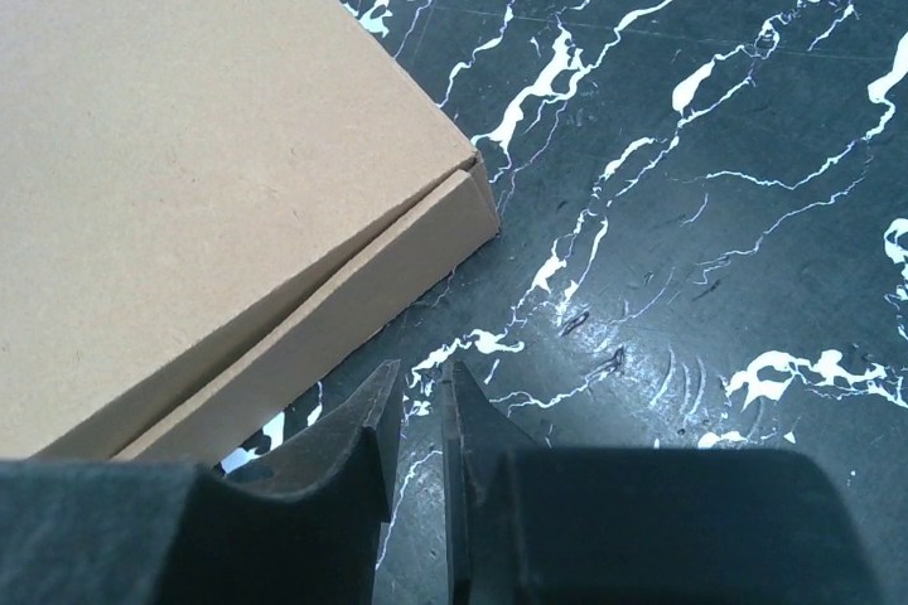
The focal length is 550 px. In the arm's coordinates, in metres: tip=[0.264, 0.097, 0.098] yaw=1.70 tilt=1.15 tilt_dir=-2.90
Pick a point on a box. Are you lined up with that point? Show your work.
Box: at (199, 183)
Spot straight below the gripper: (474, 400)
Error right in the picture ≈ -0.083 m
Error up in the picture ≈ 0.071 m
Picture right, in the arm's axes = (cos(yaw), sin(yaw)) = (cos(1.70), sin(1.70)) = (-0.129, 0.992)
Picture up, in the arm's axes = (-sin(yaw), cos(yaw)) = (-0.992, -0.129)
Move = error right * picture right + error up * picture up = -0.083 * (-0.129, 0.992) + 0.071 * (-0.992, -0.129) = (-0.060, -0.091) m
Target = tip + move = (0.264, 0.097) + (-0.060, -0.091) = (0.204, 0.006) m
Distance to move = sqrt((-0.060)^2 + (-0.091)^2) = 0.109 m
Lined up (within 0.02 m)? 0.109 >= 0.02, so no
